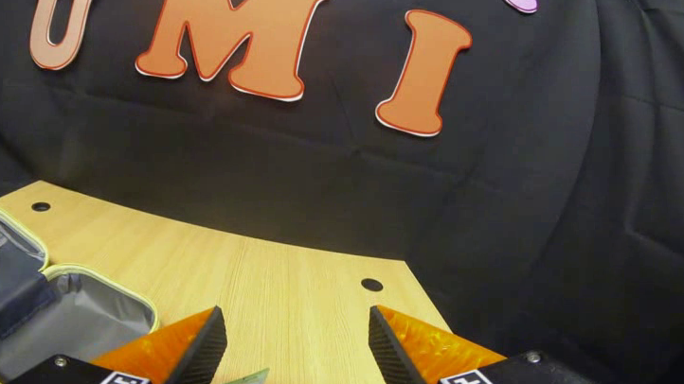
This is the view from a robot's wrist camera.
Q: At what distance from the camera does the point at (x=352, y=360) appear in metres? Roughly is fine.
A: 0.41 m.
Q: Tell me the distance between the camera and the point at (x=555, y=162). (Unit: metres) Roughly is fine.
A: 0.73 m.
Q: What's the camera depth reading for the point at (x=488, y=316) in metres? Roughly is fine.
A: 0.90 m.
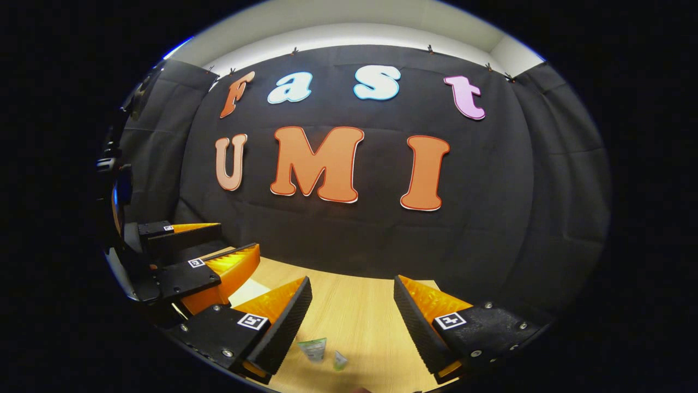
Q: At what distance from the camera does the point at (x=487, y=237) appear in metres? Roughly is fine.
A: 0.57 m.
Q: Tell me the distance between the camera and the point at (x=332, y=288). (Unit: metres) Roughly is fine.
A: 0.59 m.
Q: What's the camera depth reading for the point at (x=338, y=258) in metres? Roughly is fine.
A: 0.68 m.
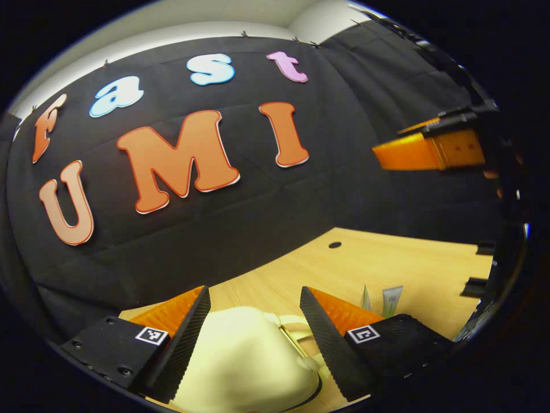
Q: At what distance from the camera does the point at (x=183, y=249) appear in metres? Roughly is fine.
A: 0.58 m.
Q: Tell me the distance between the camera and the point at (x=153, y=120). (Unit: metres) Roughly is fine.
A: 0.47 m.
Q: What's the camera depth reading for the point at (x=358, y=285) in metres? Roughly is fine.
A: 0.44 m.
